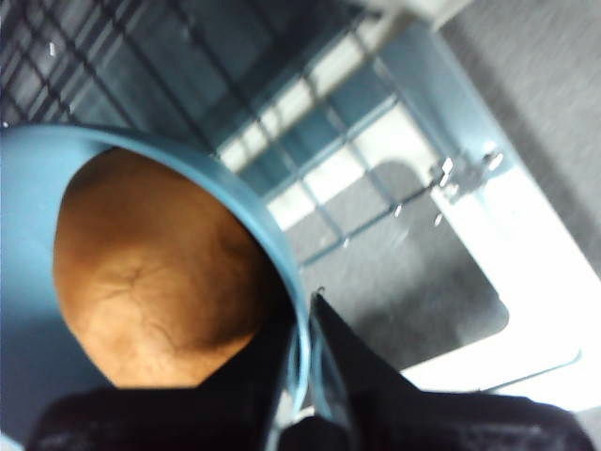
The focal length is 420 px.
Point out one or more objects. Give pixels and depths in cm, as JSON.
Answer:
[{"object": "potato", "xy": [155, 268], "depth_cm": 10.8}, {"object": "blue bowl", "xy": [28, 262], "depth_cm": 14.8}]

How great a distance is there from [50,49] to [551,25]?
0.255 m

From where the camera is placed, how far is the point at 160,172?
113 millimetres

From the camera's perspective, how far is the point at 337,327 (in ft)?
0.351

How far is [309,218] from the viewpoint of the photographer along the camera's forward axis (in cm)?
24.4

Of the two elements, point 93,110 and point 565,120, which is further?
point 93,110

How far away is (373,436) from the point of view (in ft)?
0.198

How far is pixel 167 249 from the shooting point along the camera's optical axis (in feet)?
0.358

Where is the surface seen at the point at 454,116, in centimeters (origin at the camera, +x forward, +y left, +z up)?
(16.3, -5.6, 4.1)

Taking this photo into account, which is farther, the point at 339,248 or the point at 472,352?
the point at 339,248

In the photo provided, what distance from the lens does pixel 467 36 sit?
186 mm

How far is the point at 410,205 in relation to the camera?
0.721 ft

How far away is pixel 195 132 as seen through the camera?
8.35 inches

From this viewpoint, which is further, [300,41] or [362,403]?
[300,41]

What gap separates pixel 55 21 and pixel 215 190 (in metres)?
0.207

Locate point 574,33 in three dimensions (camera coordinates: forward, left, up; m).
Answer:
(0.171, -0.108, 0.077)

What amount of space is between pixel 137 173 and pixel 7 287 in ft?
0.249
